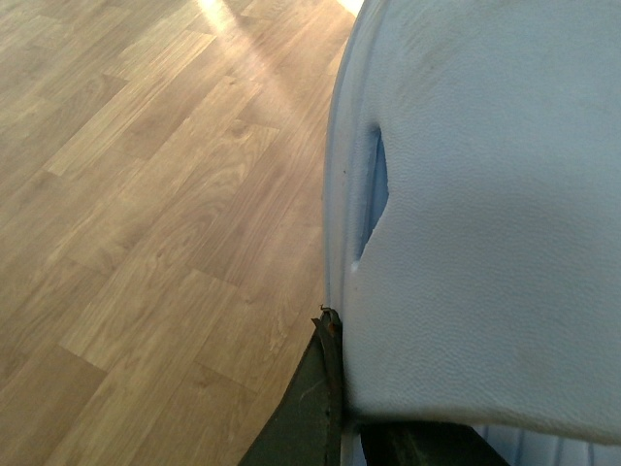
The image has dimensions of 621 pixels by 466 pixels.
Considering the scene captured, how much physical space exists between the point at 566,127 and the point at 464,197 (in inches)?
0.74

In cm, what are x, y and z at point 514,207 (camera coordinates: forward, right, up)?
(6.0, 3.2, 0.5)

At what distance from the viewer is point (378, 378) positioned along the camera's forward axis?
0.065 metres

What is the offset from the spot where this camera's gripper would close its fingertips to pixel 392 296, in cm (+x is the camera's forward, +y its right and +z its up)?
(-3.4, 0.6, 1.1)

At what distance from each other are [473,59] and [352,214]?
0.120 ft

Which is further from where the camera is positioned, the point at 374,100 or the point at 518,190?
the point at 374,100

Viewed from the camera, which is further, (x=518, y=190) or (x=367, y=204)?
(x=367, y=204)

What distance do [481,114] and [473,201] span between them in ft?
0.052

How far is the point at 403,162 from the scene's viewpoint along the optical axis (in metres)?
0.071

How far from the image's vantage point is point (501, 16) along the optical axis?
0.070 metres

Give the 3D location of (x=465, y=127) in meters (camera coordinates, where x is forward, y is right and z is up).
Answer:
(0.066, 0.027, 0.019)

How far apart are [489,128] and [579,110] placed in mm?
13

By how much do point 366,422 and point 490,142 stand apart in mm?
54

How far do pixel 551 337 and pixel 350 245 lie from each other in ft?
0.129

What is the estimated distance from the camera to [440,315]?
0.062 metres

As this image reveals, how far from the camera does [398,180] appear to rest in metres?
0.071

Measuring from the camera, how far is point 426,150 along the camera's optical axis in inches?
2.69

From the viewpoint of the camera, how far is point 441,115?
6.9 cm

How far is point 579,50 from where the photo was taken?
0.063m

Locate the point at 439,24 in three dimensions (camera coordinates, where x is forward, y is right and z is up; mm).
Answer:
(76, 26, 42)

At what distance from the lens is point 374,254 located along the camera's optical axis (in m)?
0.074

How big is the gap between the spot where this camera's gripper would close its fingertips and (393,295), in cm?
3.6
